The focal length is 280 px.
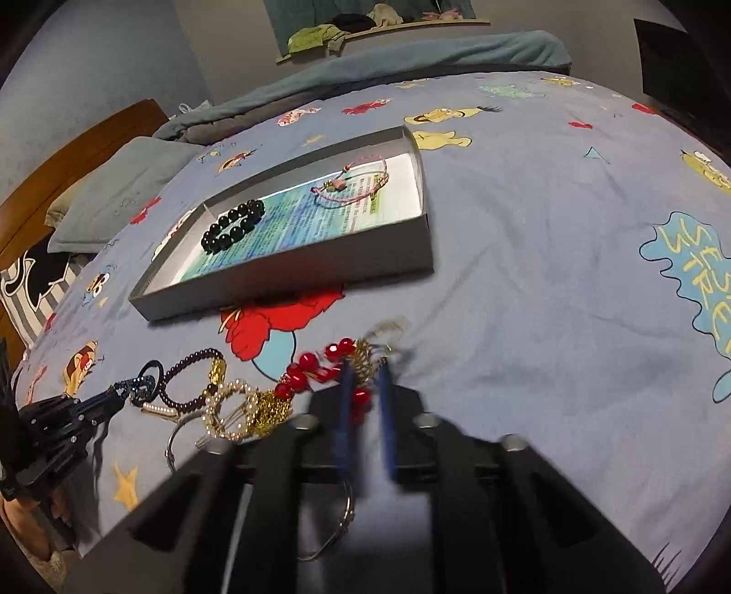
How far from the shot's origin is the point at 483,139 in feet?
0.876

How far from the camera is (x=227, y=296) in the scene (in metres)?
0.191

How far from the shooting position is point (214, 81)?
61.65 inches

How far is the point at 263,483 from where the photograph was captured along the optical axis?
0.054 m

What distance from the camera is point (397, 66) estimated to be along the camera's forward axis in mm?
747

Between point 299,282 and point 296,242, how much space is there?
6.7 centimetres

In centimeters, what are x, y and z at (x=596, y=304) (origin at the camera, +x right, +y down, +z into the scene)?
(12.0, 0.3, 10.6)

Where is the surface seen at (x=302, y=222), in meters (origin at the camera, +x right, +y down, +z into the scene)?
(-0.055, -0.070, 0.248)

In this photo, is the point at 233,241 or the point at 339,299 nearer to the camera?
the point at 339,299

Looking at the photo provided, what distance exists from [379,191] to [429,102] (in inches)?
15.27

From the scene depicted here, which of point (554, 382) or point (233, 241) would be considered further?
point (233, 241)

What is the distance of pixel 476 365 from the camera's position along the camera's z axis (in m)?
0.111

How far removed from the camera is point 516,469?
0.181 ft

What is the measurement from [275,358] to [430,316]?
8.8cm

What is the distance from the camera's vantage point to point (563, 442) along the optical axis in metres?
0.076

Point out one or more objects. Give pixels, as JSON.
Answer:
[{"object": "red-beaded gold ornament", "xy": [338, 366]}]

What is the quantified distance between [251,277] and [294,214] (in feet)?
0.392

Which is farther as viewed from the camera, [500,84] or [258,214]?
[500,84]
